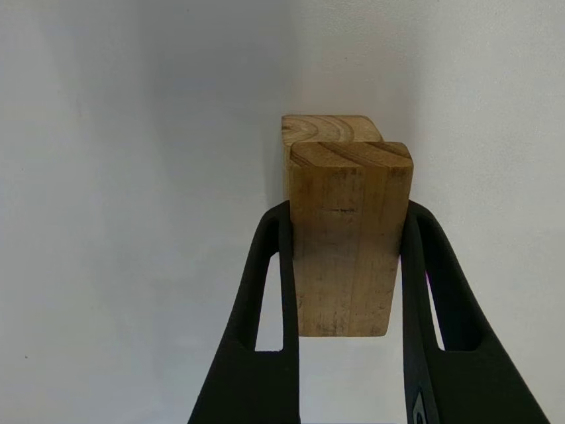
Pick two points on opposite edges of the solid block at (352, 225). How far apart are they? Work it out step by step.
True size ≈ 3.1 cm
Endpoints: (292, 225), (403, 225)
Size in pixels = 403 - 292 = 111 px
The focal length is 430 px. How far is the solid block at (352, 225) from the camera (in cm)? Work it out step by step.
Distance from the camera = focal length × true size / size in pixels = 430 × 3.1 / 111 = 12.0 cm
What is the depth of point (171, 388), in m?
0.201
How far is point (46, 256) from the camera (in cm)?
16.1
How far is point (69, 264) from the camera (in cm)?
16.4
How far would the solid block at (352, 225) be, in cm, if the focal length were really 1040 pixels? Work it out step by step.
Distance from the camera = focal length × true size / size in pixels = 1040 × 3.1 / 111 = 29.0 cm
